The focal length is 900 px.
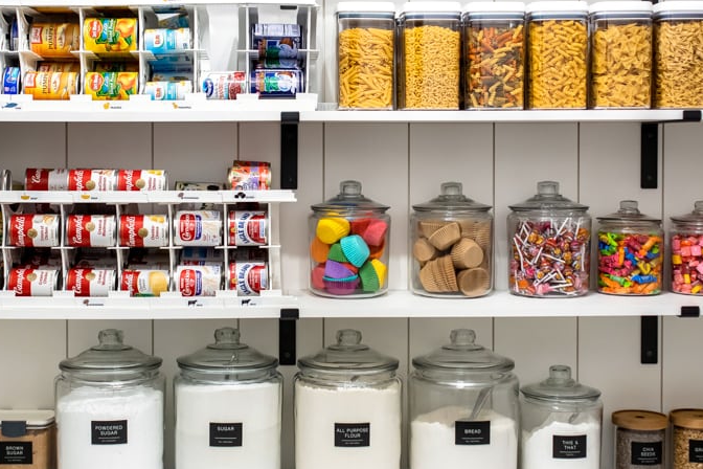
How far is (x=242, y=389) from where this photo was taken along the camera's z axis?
198 centimetres

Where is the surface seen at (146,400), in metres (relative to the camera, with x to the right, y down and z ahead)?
(-0.45, 0.37, 2.00)

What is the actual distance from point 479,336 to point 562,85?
68cm

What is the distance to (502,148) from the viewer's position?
228 cm

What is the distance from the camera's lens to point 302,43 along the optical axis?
2005 millimetres

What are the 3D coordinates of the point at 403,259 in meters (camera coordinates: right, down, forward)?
(0.13, 0.06, 2.27)

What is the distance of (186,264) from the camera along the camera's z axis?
1990mm

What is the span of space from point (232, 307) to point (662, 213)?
3.69 ft

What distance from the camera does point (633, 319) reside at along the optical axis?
2.34 m

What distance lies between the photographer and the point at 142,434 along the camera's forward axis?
6.53 feet

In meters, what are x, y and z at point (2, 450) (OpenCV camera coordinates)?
(-0.81, 0.50, 2.06)

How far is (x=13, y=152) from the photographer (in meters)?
2.17

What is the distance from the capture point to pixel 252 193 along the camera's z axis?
6.41 feet

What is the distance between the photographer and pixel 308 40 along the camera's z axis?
6.39 ft

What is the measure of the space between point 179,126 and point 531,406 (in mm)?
1070

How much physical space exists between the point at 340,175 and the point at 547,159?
0.52 meters

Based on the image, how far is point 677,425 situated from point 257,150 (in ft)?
3.94

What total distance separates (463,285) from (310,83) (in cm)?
57
